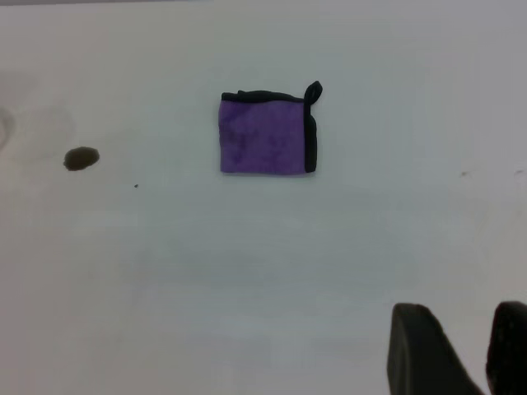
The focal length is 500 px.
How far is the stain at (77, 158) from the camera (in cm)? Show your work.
Actual size ≈ 4.2 cm
Edge pixels: (63, 163), (98, 153)
Size in pixels = √((98 - 63)² + (163 - 153)²) = 36 px
Depth = focal length × actual size / size in pixels = 500 × 4.2 / 36 = 58.3 cm
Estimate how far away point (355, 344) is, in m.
0.473
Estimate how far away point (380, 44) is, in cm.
67.4
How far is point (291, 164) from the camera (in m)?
0.580
